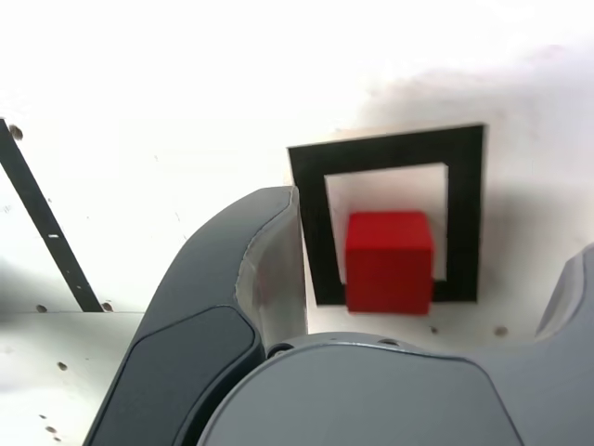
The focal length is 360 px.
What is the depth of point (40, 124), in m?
0.215
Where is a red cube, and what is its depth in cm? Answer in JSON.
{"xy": [388, 243], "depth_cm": 16.8}
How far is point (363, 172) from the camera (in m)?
0.192
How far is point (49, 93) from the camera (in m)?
0.204
